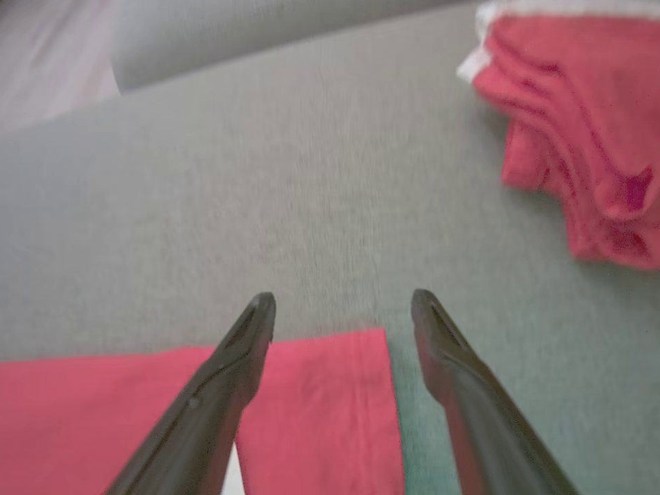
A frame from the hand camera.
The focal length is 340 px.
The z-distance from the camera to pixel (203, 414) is 6.7 cm.
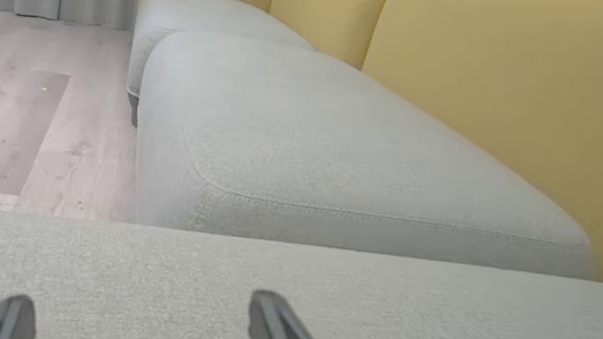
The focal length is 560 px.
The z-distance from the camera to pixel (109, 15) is 360.7 cm.
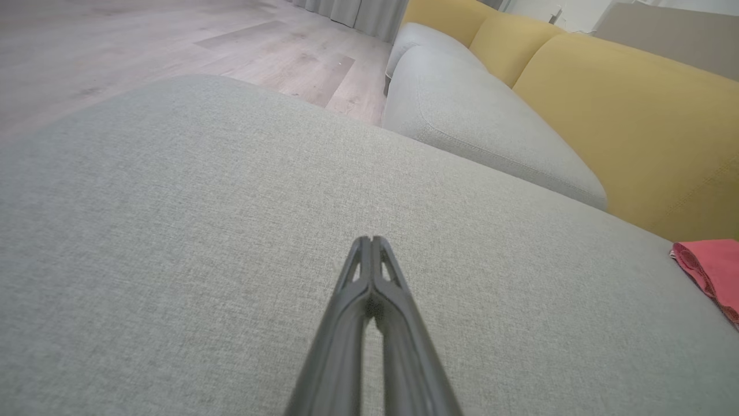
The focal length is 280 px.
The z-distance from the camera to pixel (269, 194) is 22.7 cm.
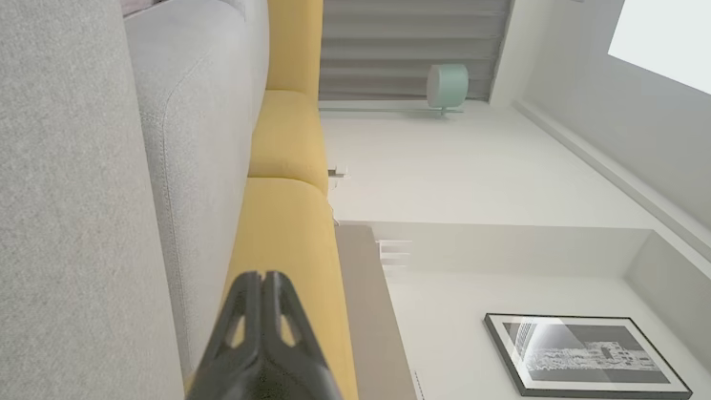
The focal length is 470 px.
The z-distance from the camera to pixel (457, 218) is 233.6 cm.
